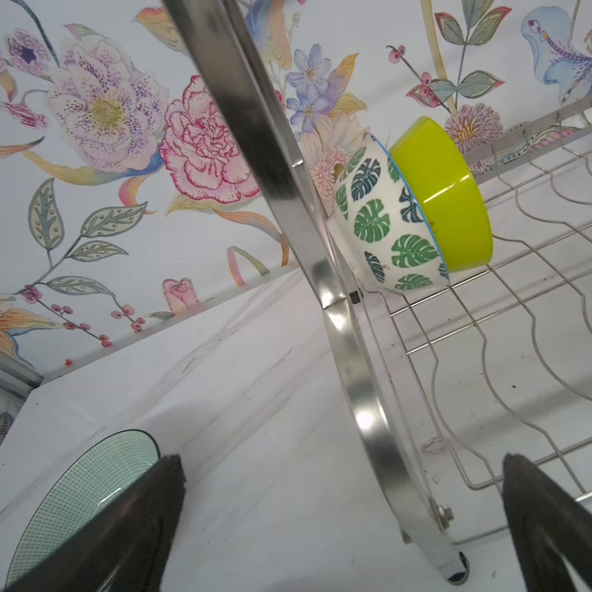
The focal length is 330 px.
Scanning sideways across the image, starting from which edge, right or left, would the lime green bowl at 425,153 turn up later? left
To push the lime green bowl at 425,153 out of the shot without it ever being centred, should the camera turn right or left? left
